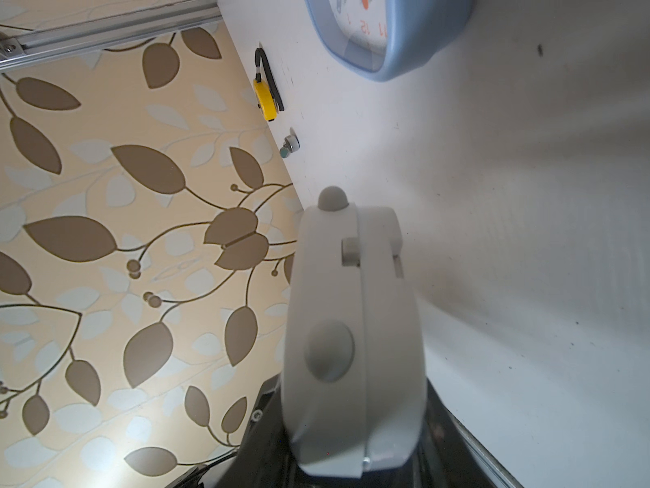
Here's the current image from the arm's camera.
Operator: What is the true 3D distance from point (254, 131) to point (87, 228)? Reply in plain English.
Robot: Roughly 41.7cm.
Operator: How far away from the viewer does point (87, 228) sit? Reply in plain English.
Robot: Estimated at 64.5cm.
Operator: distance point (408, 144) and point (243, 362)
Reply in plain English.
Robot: It comes to 76.4cm.
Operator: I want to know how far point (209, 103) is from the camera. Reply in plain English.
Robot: Depth: 67.8cm.
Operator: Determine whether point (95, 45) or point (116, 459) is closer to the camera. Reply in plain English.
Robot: The nearer one is point (95, 45).
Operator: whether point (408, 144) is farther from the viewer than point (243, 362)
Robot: nope
